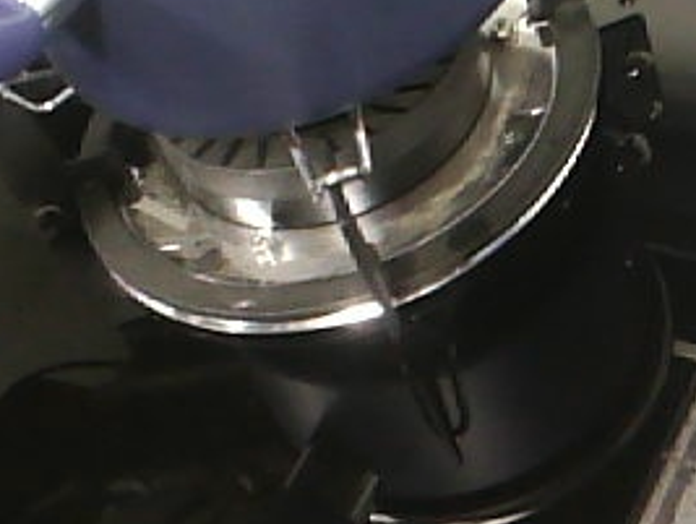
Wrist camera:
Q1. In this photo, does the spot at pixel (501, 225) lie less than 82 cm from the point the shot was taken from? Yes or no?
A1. Yes.

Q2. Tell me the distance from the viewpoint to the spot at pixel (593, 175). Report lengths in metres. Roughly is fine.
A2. About 0.38 m.

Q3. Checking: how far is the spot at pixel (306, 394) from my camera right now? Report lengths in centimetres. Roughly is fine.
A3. About 36 cm.

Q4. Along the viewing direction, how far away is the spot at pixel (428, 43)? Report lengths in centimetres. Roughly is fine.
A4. About 31 cm.

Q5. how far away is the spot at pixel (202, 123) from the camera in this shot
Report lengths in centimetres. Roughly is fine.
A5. About 32 cm.

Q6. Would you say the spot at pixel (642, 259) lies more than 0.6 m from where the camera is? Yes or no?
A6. No.

